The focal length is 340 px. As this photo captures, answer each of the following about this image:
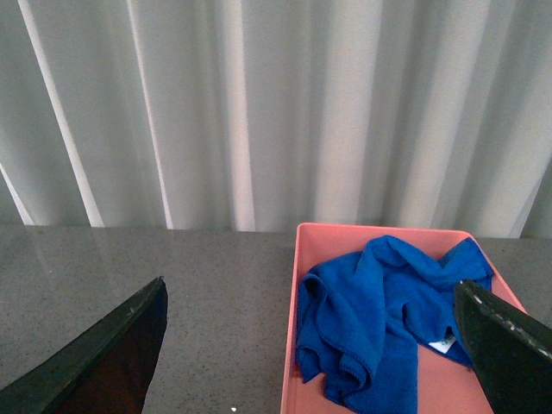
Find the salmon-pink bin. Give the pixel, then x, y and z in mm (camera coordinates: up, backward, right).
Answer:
(290, 345), at (-126, -322, 13)

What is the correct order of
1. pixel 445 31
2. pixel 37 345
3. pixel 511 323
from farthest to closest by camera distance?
pixel 445 31
pixel 37 345
pixel 511 323

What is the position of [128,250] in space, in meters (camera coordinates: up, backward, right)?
(-0.073, -0.638, -0.276)

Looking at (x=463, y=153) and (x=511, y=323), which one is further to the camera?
(x=463, y=153)

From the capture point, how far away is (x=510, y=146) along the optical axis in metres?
0.585

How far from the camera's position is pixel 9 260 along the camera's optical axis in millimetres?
612

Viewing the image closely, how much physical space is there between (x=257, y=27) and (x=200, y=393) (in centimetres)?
50.1

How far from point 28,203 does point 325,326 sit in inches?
25.76

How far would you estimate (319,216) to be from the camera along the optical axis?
681 mm

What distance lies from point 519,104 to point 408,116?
0.172 metres

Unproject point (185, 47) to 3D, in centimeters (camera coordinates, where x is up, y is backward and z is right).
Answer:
(26.2, -54.8, -14.5)

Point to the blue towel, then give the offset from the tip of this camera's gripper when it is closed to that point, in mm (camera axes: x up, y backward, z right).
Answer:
[379,314], offset (-102, -314, 118)

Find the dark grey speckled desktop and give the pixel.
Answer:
[172, 292]

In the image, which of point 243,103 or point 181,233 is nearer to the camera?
point 243,103

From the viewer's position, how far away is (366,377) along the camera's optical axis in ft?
1.210

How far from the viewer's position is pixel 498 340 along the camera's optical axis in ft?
0.267

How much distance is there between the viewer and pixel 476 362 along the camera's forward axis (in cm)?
9.0

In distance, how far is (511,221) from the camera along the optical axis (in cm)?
64.6

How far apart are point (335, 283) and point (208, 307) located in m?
0.194

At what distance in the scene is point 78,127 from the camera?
59.9 centimetres
